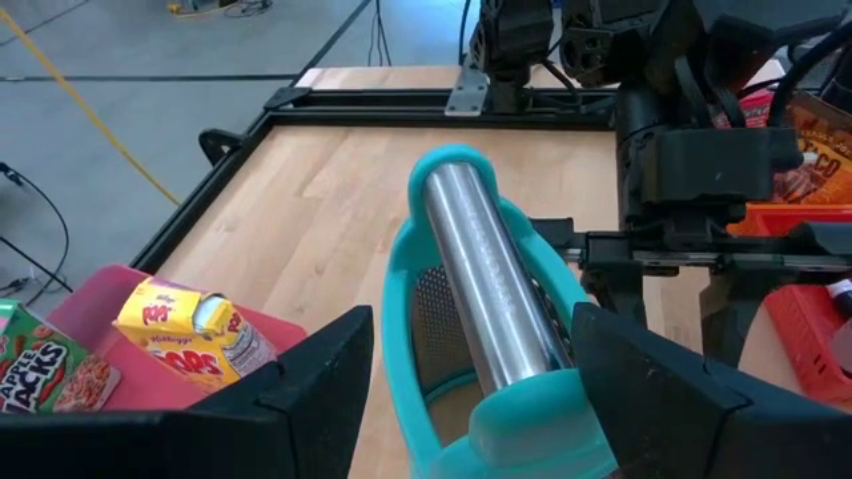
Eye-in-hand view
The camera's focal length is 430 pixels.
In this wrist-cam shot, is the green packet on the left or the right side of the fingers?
Left
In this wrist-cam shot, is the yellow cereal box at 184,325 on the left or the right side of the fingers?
Left
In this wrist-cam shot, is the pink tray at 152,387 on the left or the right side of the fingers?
Left
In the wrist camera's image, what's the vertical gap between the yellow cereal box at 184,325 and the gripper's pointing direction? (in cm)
Down by 8.8 centimeters
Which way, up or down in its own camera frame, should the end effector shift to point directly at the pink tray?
Down
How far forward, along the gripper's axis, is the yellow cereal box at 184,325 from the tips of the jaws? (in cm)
~14.5 centimeters
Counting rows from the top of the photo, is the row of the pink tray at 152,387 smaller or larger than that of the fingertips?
Larger
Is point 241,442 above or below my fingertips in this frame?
Below
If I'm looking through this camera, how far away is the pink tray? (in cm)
~39.2 centimeters
